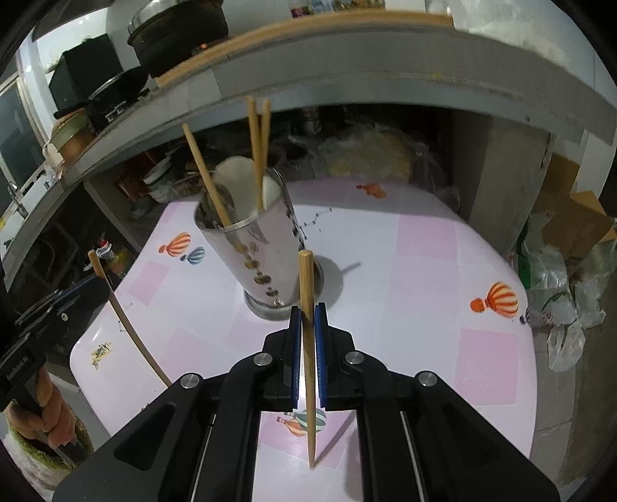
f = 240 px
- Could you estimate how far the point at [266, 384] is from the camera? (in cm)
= 7.1
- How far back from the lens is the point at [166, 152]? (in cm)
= 102.6
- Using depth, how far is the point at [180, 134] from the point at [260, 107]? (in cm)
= 21.0
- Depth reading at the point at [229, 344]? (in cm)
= 30.2
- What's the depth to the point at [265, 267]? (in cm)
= 24.2
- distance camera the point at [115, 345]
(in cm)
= 32.4
